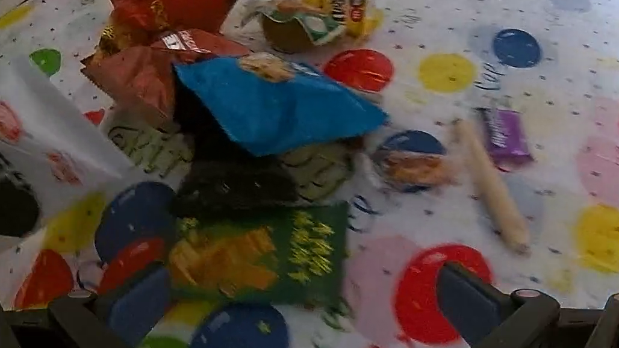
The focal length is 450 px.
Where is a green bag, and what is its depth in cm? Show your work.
Position in the image: (261, 251)
Edge pixels: (172, 248), (346, 256)
Size in pixels = √((346 - 172)² + (256 - 248)²) = 174 px
True size ≈ 7.8 cm
Depth = focal length × true size / size in pixels = 450 × 7.8 / 174 = 20.2 cm
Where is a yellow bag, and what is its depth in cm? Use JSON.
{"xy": [339, 5], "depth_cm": 28.7}
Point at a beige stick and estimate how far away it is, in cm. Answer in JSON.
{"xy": [489, 179], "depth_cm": 21.2}
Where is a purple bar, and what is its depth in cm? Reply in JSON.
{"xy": [507, 129], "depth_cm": 23.4}
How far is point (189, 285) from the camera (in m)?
0.18
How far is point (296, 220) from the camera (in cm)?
19.8
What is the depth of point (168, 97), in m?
0.19
